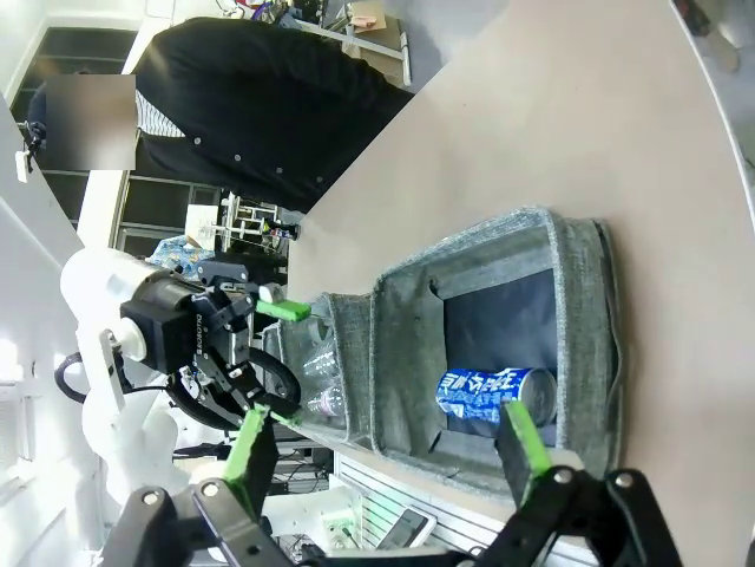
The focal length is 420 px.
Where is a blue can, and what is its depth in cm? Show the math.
Position in the image: (470, 395)
Opposite edges: (496, 373), (496, 422)
Span in the image = 422 - 373 = 49 px
Actual span ~ 4.4 cm
Depth = focal length * actual span / span in the image = 420 * 4.4 / 49 = 37.7 cm
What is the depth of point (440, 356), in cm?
51.7
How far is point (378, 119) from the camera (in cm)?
94.1
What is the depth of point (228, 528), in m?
0.080
